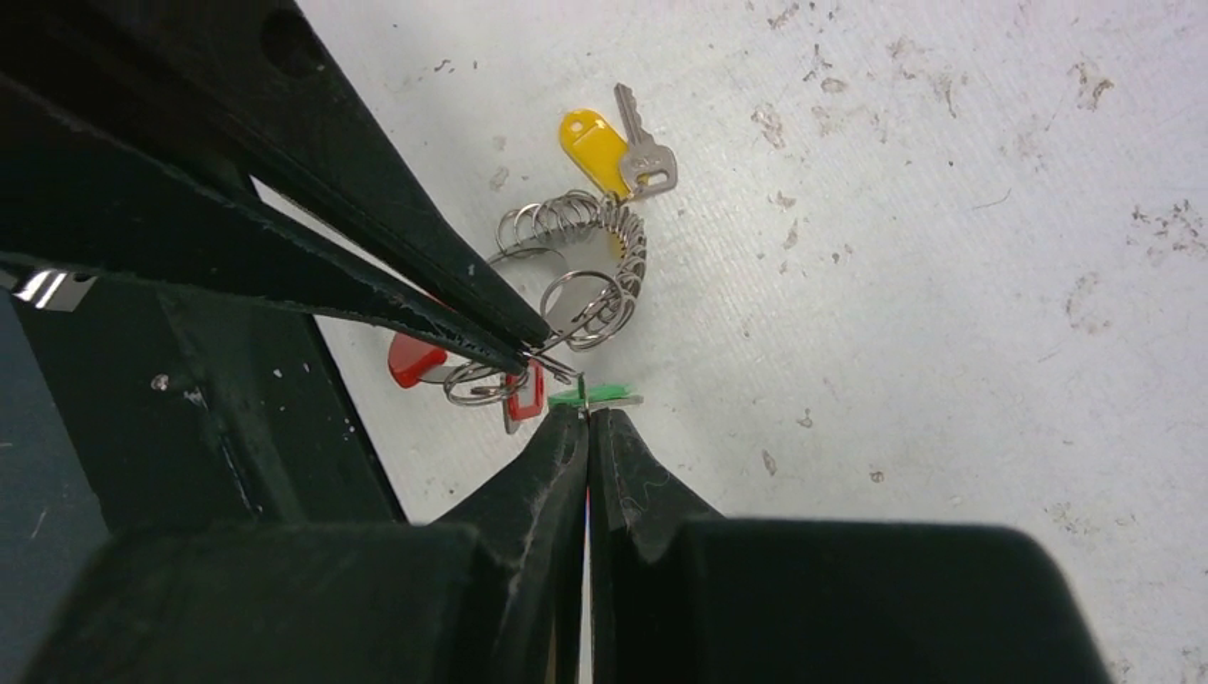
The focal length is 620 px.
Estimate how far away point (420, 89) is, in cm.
29.0
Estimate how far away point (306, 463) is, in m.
0.288
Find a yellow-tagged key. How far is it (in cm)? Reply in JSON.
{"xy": [593, 146], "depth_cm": 27.8}
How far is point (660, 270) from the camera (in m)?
0.273
